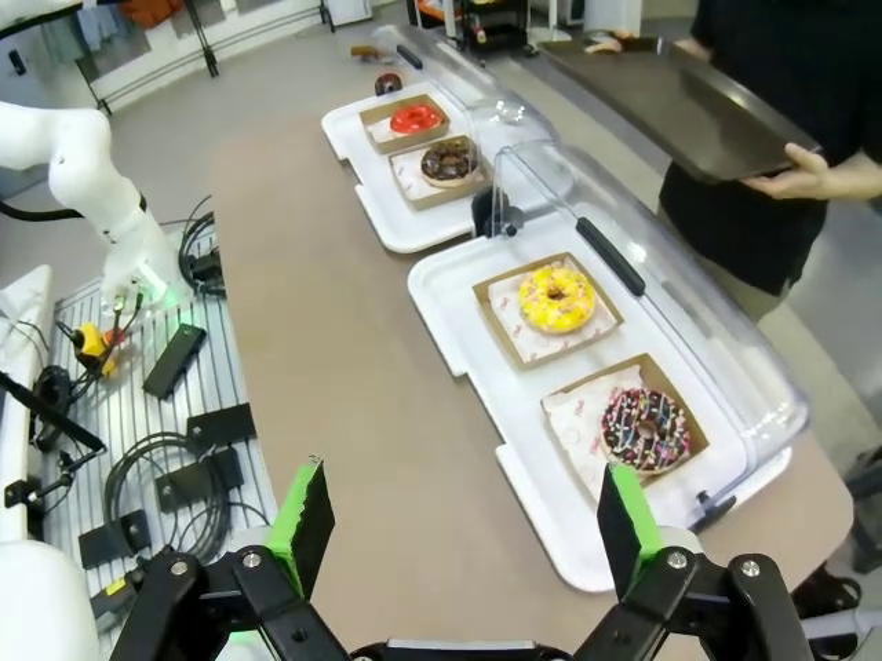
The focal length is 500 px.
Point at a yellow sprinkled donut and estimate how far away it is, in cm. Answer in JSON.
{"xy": [556, 295], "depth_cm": 61.8}
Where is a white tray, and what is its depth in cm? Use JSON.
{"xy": [558, 506], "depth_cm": 47.6}
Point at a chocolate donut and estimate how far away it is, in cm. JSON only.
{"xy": [648, 439], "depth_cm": 47.3}
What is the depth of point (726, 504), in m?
0.397
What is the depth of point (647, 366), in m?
0.534
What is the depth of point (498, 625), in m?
0.426
